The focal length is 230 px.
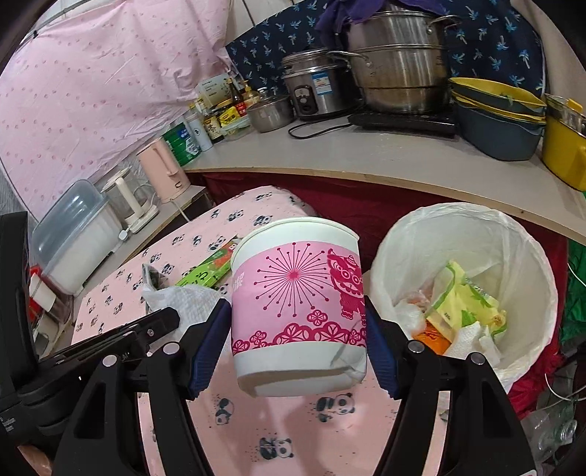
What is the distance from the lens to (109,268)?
1.952ft

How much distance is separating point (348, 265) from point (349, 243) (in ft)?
0.049

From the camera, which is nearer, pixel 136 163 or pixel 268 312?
pixel 268 312

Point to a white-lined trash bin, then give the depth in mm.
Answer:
(403, 241), 281 mm

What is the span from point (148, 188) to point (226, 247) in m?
0.783

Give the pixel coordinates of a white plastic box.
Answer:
(78,241)

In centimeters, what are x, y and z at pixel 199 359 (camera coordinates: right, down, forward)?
(-3.4, 4.5, 7.1)

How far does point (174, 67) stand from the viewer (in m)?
0.788

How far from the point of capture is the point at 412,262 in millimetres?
312

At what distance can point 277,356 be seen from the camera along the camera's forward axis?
0.082m

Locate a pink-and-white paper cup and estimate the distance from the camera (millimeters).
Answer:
(296, 307), 93 millimeters

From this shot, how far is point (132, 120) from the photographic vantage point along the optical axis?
2.427 feet

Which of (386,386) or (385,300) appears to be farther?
(385,300)

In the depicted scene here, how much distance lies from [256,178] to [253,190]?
0.137m

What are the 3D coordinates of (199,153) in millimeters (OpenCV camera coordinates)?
(-439, -401, 964)

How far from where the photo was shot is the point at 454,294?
0.266m

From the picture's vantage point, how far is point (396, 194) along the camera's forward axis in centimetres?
40.7

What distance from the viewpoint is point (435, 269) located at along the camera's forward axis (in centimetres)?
33.6

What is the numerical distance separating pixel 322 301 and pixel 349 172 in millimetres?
344
